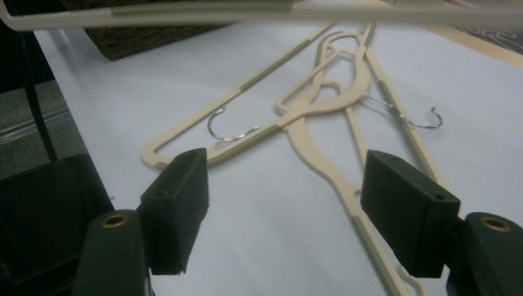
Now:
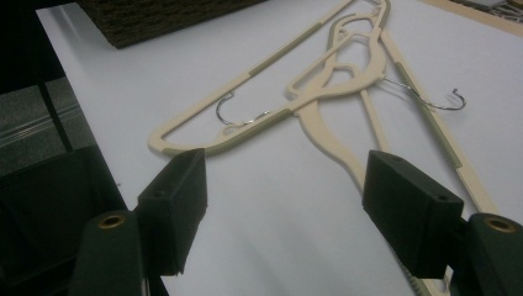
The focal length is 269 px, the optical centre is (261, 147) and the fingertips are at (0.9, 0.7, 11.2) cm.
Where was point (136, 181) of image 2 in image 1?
[129, 195]
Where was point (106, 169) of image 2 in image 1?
[98, 181]
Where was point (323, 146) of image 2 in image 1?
[310, 161]
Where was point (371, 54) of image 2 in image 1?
[357, 72]
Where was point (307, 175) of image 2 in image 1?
[294, 190]
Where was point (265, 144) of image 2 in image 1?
[255, 159]
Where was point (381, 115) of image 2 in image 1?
[365, 132]
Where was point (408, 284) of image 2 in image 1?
[382, 286]
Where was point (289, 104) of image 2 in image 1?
[278, 119]
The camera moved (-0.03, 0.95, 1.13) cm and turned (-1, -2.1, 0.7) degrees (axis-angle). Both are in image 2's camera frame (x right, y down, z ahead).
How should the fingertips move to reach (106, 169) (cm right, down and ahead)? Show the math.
In image 1: (98, 181)
Lens distortion: small
With the camera's turn undone = (98, 181) rotated by (1, 2.1, -0.7) degrees = (112, 177)
Parallax in y = 177 - 169 = 8 px, too small to triangulate
Estimated depth ≈ 23.3 cm
Right of the camera = (x - centre x) × depth / focal length = (106 - 261) × 23.3 / 269 = -13.4 cm
Down from the camera = (y - centre y) × depth / focal length = (169 - 147) × 23.3 / 269 = 1.9 cm
From the fingertips = (right, down, depth) - fingertips = (-13.4, 1.9, 23.3) - (0.9, 0.7, 11.2) = (-14.3, 1.2, 12.1) cm
If I closed now, would that point be between the fingertips? no
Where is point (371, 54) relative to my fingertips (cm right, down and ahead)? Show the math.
In image 1: (357, 72)
Lens distortion: small
With the camera's turn undone = (357, 72) rotated by (1, 2.1, -0.7) degrees = (368, 65)
Parallax in y = 65 - 54 = 11 px
Pixels from centre = 65 - 147 = -82 px
Depth = (focal length × move down - pixels from centre × move ahead) / parallax = (269 × 0.95 - (-82) × 1.13) / 11 = (255.55 - (-92.66)) / 11 = 348.21 / 11 = 31.7 cm
Right of the camera ≈ 13.2 cm
Down from the camera ≈ -11.1 cm
From the fingertips = (right, down, depth) - fingertips = (13.2, -11.1, 31.7) - (0.9, 0.7, 11.2) = (12.3, -11.8, 20.5) cm
If I closed now, would that point be between the fingertips? no
